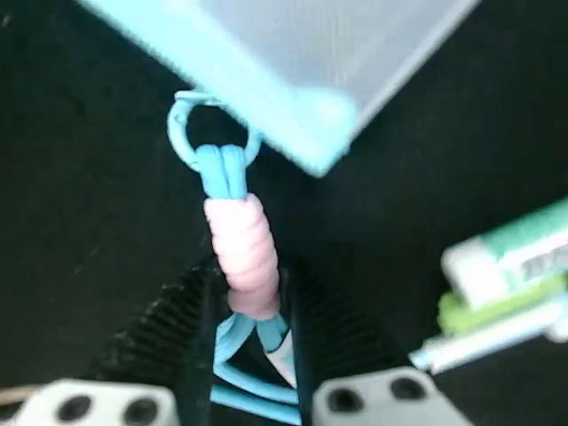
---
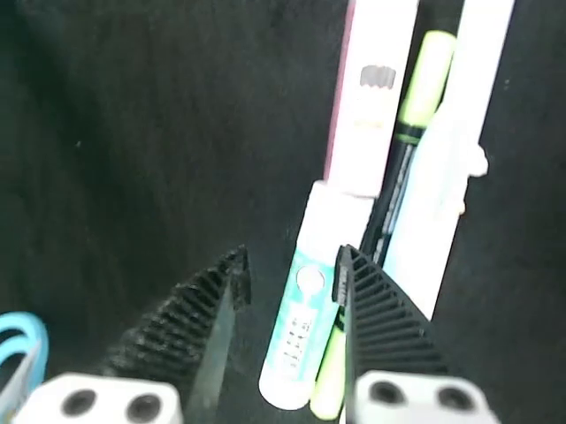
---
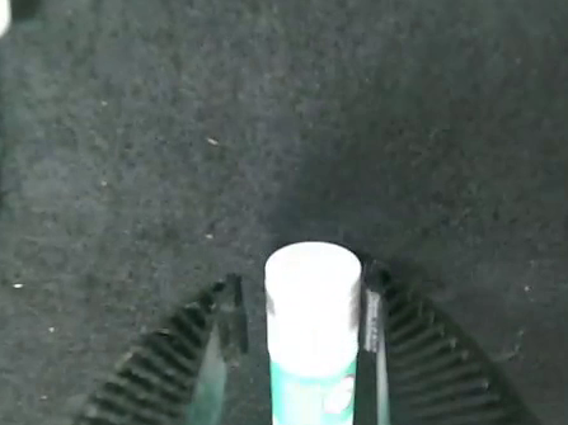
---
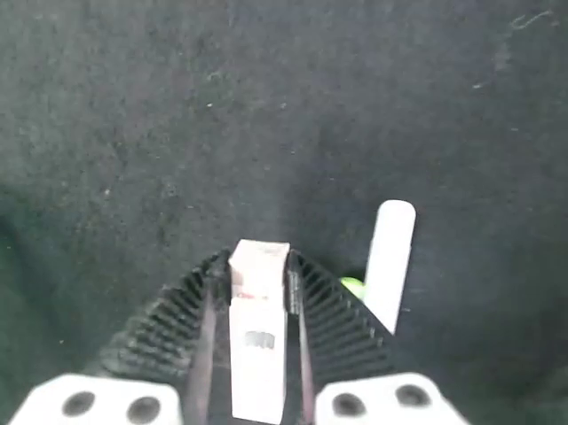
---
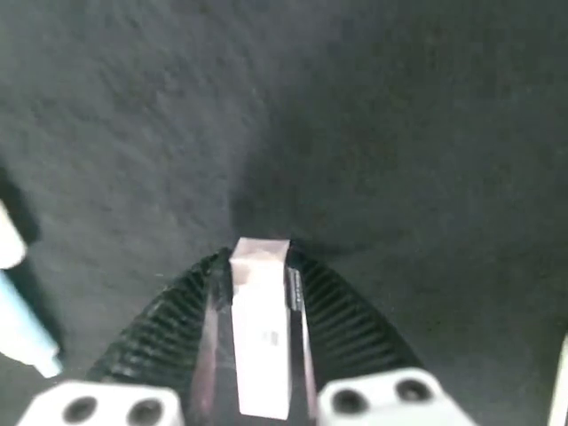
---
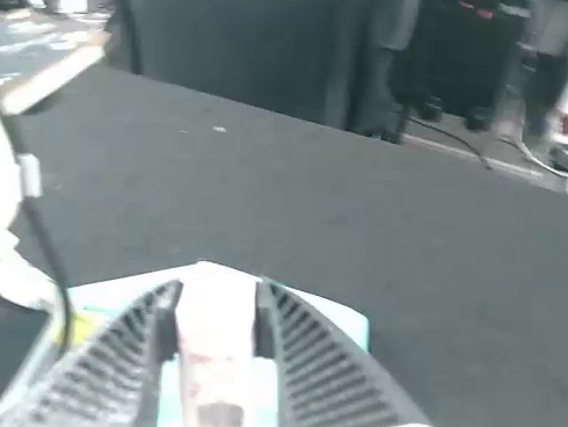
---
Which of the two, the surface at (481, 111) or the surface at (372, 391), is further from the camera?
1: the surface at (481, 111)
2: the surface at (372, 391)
1: the surface at (481, 111)
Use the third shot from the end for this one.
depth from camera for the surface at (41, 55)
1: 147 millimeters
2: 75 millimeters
1: 147 millimeters
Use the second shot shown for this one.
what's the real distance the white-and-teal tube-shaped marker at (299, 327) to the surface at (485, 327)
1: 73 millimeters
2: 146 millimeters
1: 73 millimeters
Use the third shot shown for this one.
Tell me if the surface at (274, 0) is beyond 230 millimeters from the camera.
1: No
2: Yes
1: No
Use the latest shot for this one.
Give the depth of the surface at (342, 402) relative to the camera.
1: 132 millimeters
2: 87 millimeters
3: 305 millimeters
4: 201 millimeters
2: 87 millimeters
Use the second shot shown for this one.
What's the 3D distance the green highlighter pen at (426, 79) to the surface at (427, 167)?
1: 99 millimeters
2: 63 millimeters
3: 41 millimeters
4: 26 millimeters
4: 26 millimeters
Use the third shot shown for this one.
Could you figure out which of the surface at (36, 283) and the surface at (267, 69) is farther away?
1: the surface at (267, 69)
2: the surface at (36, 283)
2: the surface at (36, 283)
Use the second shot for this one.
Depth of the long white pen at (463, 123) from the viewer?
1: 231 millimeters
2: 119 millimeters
2: 119 millimeters
